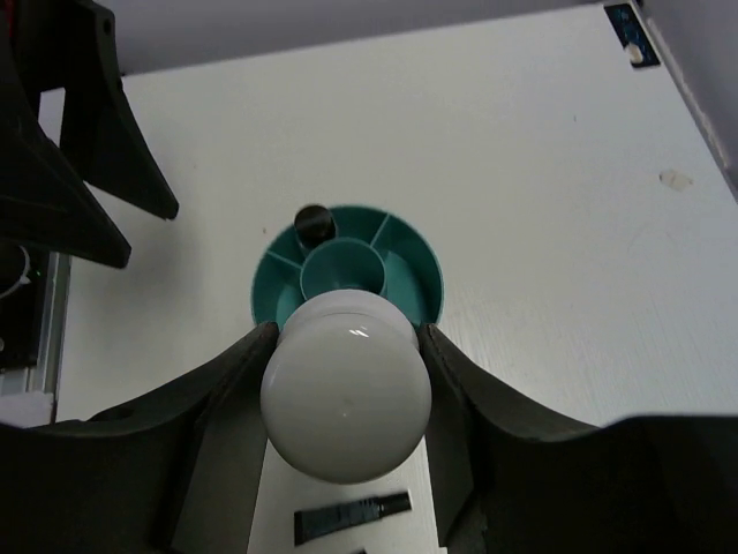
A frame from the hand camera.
- Does the camera see pixel (676, 187) from a shorter distance than pixel (250, 20)?
- yes
- Which is closer to the camera if you compare pixel (127, 192) and pixel (185, 251)?
- pixel (127, 192)
- Which sits further from the lens, pixel (89, 217) or pixel (449, 130)?
- pixel (449, 130)
